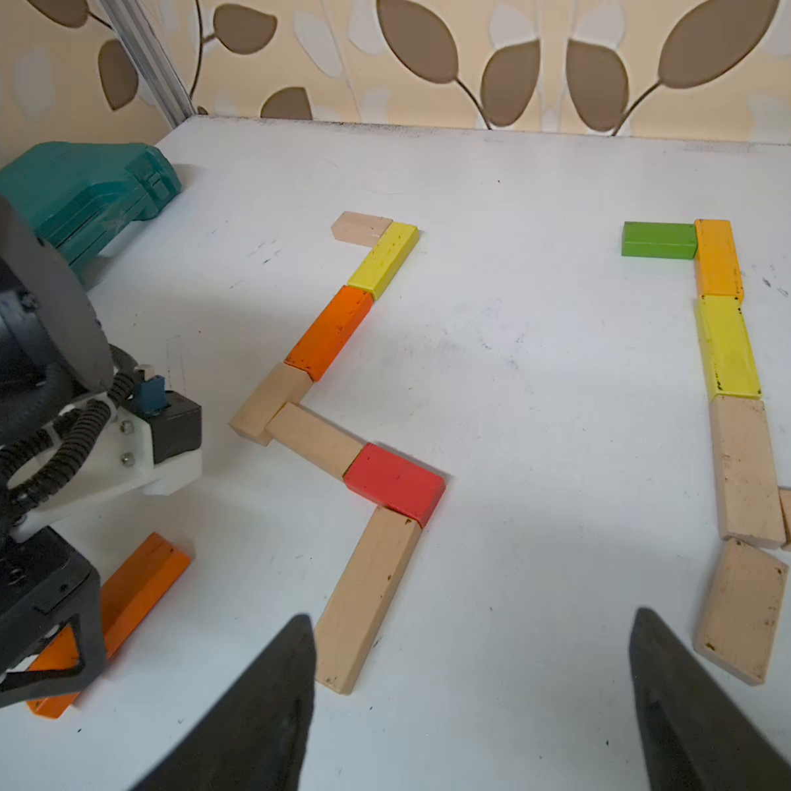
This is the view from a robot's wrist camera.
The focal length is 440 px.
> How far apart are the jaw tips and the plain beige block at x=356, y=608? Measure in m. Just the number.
0.179
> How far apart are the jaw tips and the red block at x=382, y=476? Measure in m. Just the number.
0.207
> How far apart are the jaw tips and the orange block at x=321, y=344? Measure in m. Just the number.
0.314
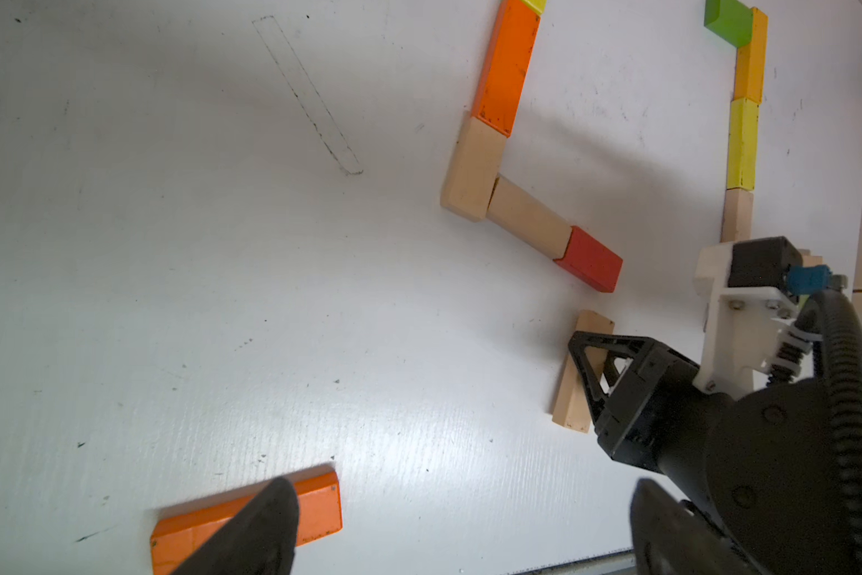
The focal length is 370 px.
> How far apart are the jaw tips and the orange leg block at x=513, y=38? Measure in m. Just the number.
0.272
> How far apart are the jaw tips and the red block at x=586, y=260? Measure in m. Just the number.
0.234
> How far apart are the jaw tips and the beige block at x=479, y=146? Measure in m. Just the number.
0.209
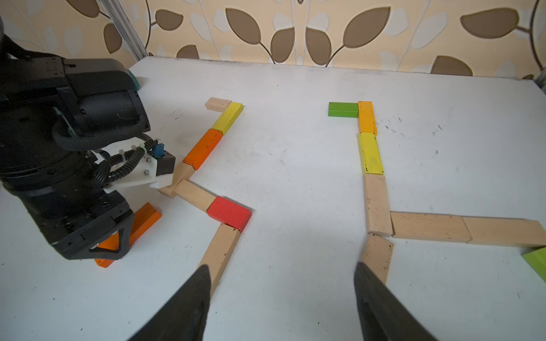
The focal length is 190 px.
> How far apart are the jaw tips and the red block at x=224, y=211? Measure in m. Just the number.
0.214
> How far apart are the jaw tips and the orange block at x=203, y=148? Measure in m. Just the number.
0.332
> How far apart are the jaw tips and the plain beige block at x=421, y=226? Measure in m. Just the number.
0.259
